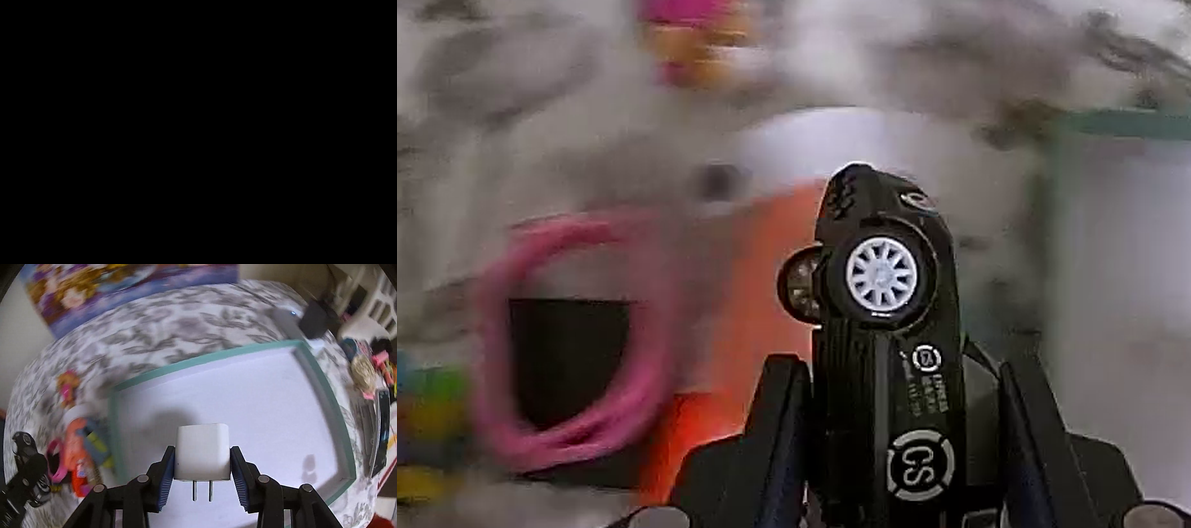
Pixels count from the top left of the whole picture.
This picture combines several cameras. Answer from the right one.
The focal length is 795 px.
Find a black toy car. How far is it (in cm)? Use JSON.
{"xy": [892, 412], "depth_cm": 10.2}
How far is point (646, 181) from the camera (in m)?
0.240
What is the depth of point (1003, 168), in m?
0.248
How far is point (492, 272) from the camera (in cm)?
18.0
